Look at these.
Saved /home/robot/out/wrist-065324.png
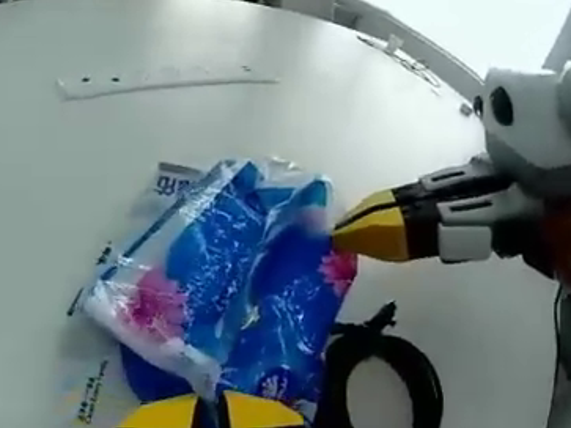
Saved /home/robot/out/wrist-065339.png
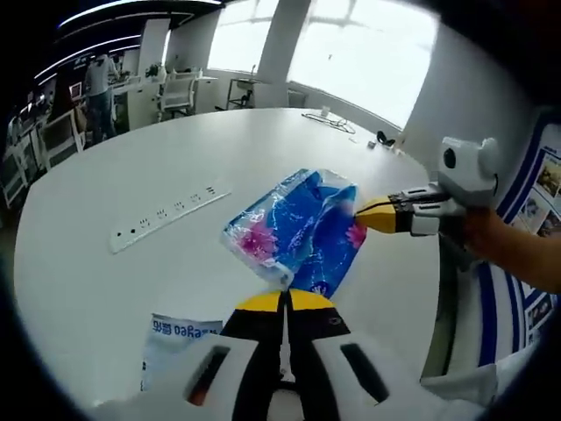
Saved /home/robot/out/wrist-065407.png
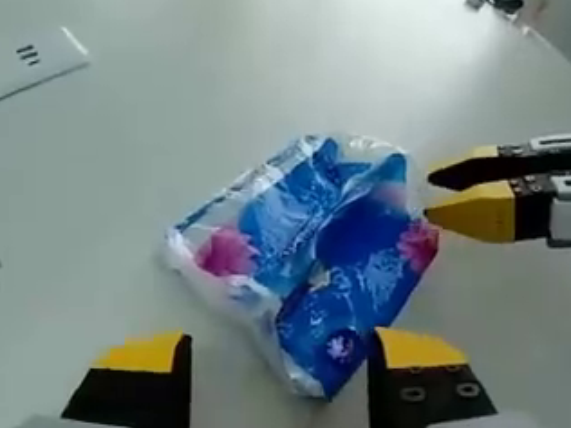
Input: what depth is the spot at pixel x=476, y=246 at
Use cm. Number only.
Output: 25.2
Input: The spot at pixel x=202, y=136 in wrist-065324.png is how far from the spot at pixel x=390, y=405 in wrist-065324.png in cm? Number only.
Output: 26.0
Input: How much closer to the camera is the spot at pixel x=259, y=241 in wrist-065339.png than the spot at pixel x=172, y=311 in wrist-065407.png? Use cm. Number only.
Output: 2.5
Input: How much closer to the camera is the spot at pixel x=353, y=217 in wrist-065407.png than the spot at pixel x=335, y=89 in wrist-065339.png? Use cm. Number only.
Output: 177.6
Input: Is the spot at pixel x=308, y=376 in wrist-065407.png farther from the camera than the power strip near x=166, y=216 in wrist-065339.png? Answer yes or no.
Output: no
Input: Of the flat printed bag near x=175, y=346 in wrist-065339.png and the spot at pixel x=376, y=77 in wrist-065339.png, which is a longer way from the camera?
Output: spot at pixel x=376, y=77 in wrist-065339.png
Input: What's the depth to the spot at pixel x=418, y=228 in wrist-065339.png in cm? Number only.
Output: 15.7
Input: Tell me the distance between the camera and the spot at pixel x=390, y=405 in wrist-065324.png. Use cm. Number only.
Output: 17.7
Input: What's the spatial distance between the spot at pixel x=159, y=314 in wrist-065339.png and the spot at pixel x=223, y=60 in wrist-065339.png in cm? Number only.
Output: 422.3
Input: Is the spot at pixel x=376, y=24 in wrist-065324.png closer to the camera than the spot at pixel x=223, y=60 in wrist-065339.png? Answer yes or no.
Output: yes
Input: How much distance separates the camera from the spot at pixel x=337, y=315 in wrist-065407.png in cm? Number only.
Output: 16.9
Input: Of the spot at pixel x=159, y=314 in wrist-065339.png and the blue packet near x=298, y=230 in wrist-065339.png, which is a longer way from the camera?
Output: spot at pixel x=159, y=314 in wrist-065339.png
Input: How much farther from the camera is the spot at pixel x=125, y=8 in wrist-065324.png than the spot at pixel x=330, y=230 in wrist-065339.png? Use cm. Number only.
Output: 36.7
